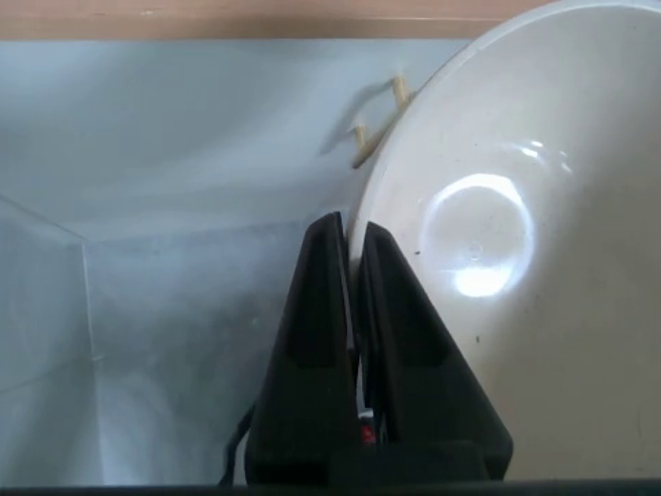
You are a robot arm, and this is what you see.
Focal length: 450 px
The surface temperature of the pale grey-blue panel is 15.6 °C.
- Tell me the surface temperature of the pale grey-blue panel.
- The surface temperature of the pale grey-blue panel is 15.6 °C.
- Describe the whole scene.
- Black gripper fingers pinch the rim of a shiny, cream-coloured round item with a few dark specks inside. Behind it are pale grey-blue surfaces, a small wooden piece with two pegs, and a light wooden edge along the top.
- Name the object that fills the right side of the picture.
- A cream-coloured bowl
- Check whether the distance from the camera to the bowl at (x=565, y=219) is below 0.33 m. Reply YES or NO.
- YES
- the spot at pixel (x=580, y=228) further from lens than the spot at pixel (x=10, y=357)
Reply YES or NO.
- NO
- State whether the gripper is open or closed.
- Closed on a rim
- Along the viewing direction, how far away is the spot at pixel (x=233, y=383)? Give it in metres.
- It's 0.929 m away.
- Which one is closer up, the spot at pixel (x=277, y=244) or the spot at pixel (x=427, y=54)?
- The spot at pixel (x=427, y=54) is closer.
